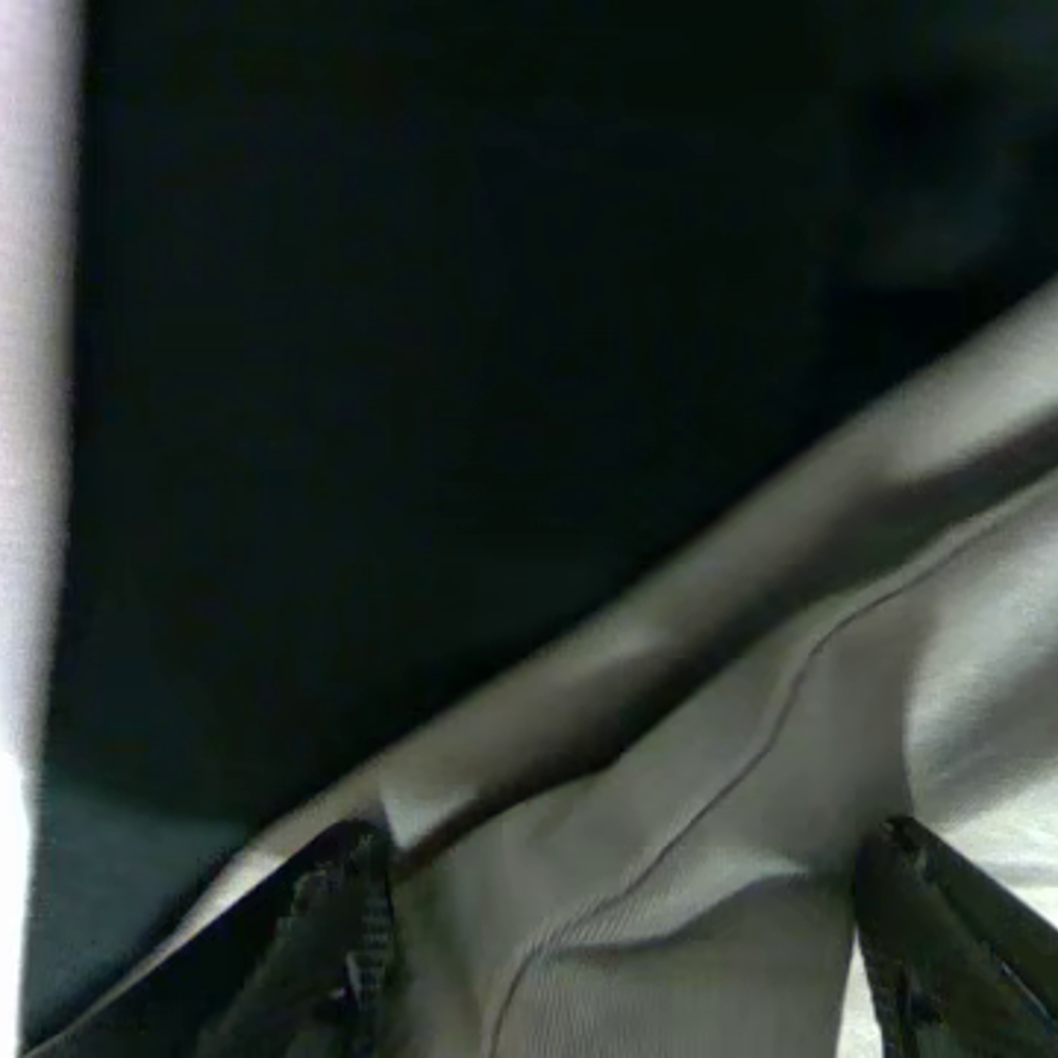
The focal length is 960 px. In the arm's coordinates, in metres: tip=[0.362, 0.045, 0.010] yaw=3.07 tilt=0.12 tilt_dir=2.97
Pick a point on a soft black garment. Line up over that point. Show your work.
Soft black garment: pixel (518, 251)
Going straight down, the gripper lands at: (619, 868)
Offset right in the image ~ -0.007 m
Offset up in the image ~ 0.060 m
Image right, in the arm's axes = (cos(yaw), sin(yaw)) = (cos(3.07), sin(3.07)) = (-0.997, 0.072)
Image up, in the arm's axes = (-sin(yaw), cos(yaw)) = (-0.072, -0.997)
Move = offset right * image right + offset up * image up = -0.007 * (-0.997, 0.072) + 0.060 * (-0.072, -0.997) = (0.003, -0.060) m
Goal = tip + move = (0.362, 0.045) + (0.003, -0.060) = (0.365, -0.015) m
Length of the move = sqrt(0.003**2 + (-0.060)**2) = 0.060 m
Lined up to begin with (within 0.02 m)? 0.060 >= 0.02, so no
